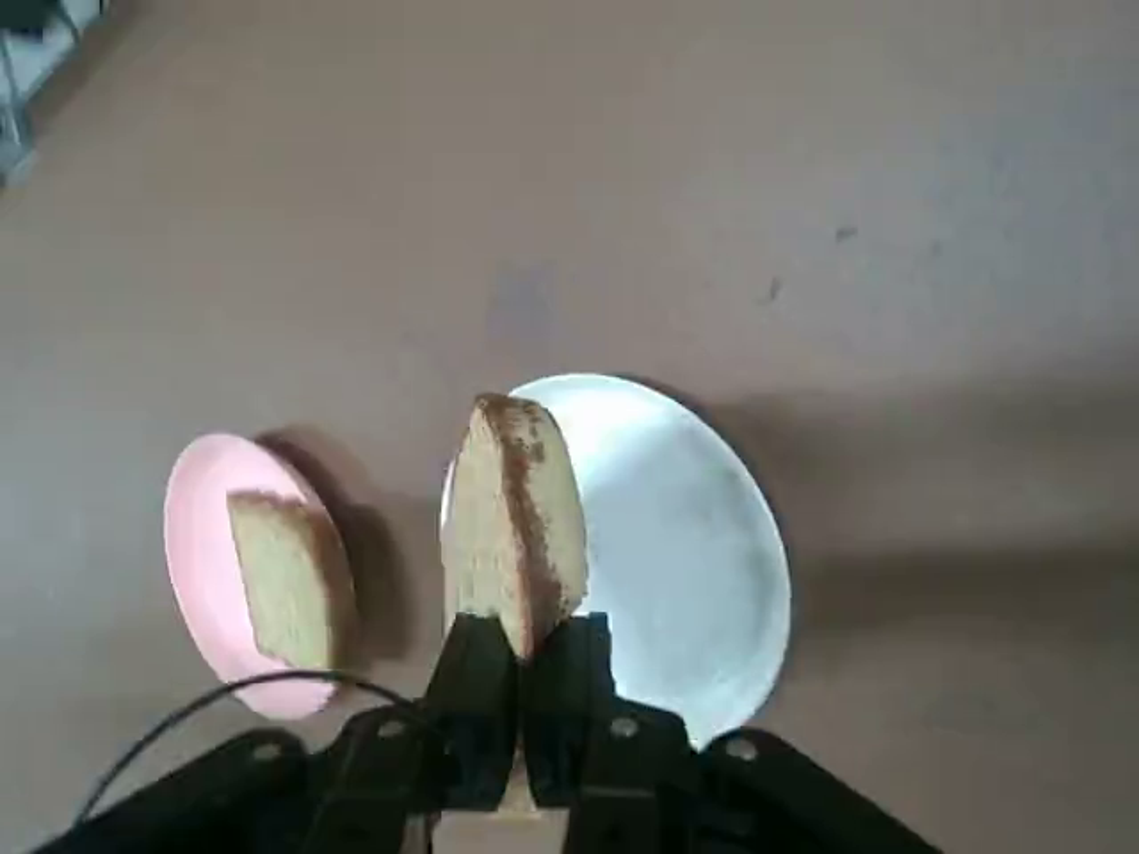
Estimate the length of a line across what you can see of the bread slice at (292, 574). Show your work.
Real size ≈ 10.5 cm
Edge pixels: (277, 497), (312, 667)
Apparent size = √((312 - 277)² + (667 - 497)²) = 174 px
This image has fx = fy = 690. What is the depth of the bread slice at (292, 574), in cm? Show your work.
Depth = focal length × real size / apparent size = 690 × 10.5 / 174 = 41.6 cm
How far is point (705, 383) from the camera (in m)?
0.297
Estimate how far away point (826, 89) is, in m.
0.253
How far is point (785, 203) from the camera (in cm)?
26.7
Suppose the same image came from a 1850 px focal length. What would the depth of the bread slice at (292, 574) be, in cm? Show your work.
Depth = focal length × real size / apparent size = 1850 × 10.5 / 174 = 111.6 cm
